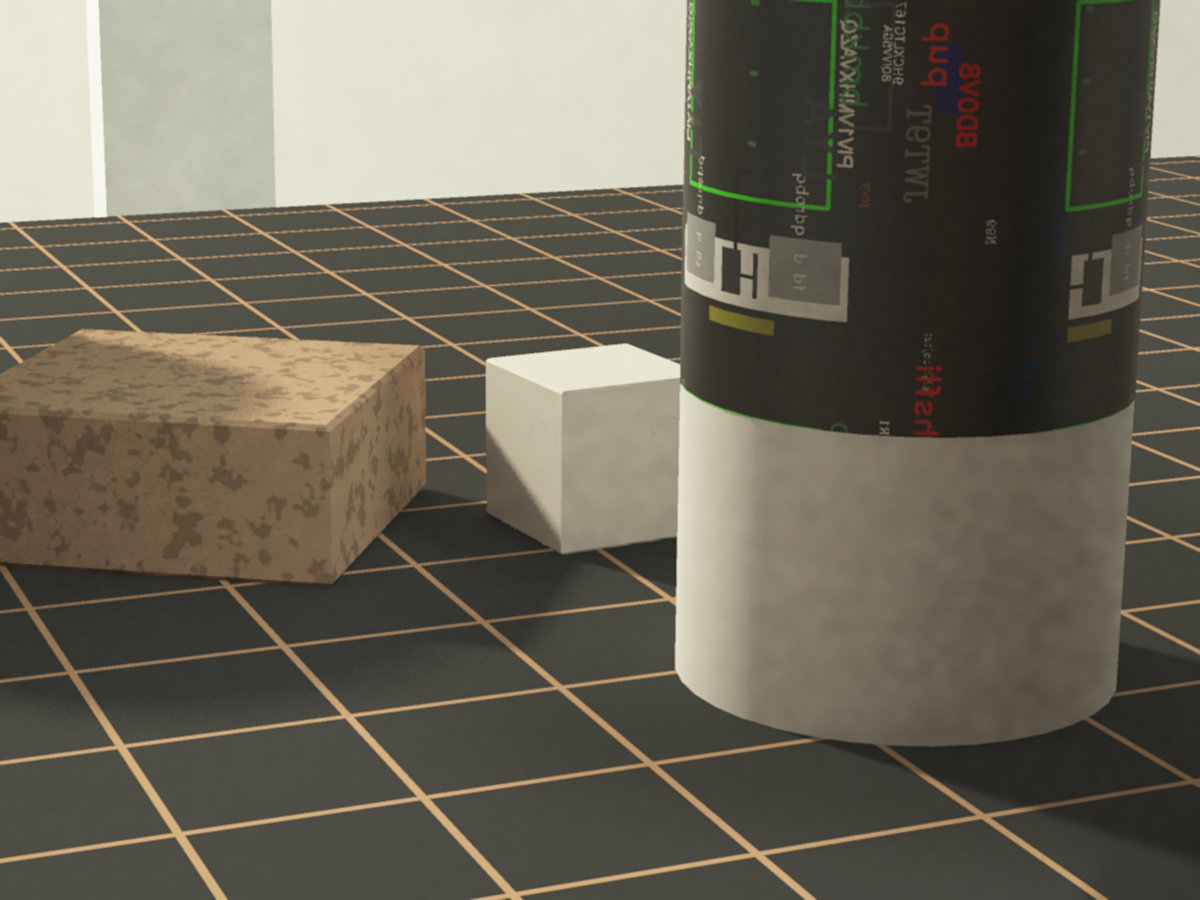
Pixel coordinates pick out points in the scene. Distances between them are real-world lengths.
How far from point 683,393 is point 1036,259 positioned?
0.173 ft

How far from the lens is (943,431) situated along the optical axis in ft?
1.026

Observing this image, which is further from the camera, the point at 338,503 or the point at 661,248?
the point at 661,248

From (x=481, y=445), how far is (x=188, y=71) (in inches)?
45.14

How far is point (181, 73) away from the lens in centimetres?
156.5

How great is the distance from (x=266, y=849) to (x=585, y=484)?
122 mm

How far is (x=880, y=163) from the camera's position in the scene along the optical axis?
1.002 ft

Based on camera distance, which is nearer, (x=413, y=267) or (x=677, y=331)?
(x=677, y=331)

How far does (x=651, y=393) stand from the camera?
402 millimetres

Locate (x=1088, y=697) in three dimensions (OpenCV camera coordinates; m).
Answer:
(0.063, 0.032, 0.333)

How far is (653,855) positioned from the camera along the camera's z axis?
0.950 ft

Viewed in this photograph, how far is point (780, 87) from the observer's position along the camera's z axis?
30.9cm

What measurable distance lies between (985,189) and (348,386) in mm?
130

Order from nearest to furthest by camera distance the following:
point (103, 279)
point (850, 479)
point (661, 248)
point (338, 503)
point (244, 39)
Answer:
1. point (850, 479)
2. point (338, 503)
3. point (103, 279)
4. point (661, 248)
5. point (244, 39)

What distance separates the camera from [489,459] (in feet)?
1.377

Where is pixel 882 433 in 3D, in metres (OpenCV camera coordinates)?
(0.034, -0.002, 0.314)

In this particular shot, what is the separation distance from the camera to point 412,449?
0.427m
